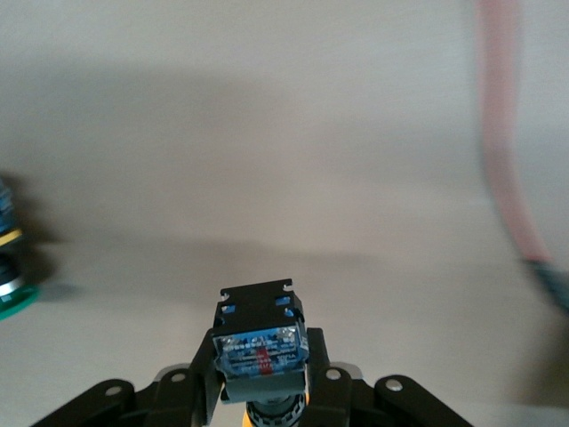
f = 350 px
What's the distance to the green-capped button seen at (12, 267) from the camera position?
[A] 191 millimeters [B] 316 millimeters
A

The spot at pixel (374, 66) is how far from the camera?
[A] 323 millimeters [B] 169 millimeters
B

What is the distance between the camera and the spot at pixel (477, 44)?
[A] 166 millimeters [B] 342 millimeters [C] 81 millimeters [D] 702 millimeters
A

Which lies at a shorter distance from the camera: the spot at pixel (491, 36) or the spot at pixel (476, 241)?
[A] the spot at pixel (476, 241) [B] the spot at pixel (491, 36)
B

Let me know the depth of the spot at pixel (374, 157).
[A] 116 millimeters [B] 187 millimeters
B

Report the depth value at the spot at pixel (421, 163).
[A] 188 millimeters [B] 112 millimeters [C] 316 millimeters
A

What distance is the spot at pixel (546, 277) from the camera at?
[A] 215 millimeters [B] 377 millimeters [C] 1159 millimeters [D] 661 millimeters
A

